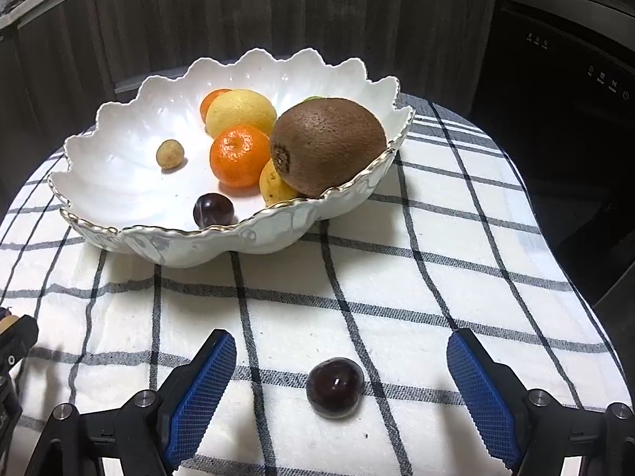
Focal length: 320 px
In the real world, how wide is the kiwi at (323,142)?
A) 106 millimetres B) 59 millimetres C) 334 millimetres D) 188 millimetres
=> B) 59 millimetres
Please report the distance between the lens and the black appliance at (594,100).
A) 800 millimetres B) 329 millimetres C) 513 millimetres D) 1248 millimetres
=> B) 329 millimetres
